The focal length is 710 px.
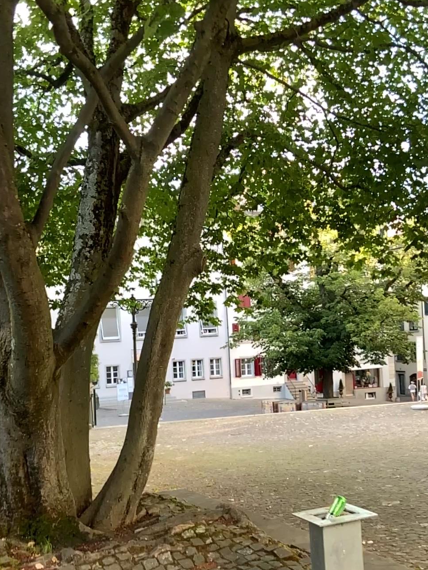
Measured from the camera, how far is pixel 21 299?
4479 millimetres

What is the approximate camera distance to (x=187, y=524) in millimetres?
4910

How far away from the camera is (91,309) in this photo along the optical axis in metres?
4.50

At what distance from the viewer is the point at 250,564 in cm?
416

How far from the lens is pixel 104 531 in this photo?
4.80 m

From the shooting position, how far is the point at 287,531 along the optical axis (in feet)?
15.7

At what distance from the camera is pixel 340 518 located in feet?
12.8

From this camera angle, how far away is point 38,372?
15.5 feet
